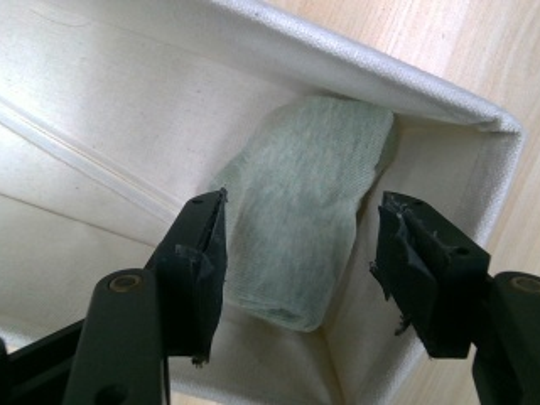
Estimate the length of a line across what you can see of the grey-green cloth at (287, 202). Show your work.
Actual span ≈ 8.3 cm
Edges: (245, 309), (329, 98)
Span in the image = √((329 − 245)² + (309 − 98)²) = 227 px
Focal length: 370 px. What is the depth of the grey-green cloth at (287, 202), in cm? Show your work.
Depth = focal length × actual span ÷ span in the image = 370 × 8.3 ÷ 227 = 13.5 cm
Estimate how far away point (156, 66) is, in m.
0.18
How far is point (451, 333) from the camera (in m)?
0.07
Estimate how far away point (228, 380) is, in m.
0.11
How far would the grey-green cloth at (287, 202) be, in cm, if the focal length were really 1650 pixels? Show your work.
Depth = focal length × actual span ÷ span in the image = 1650 × 8.3 ÷ 227 = 60.3 cm
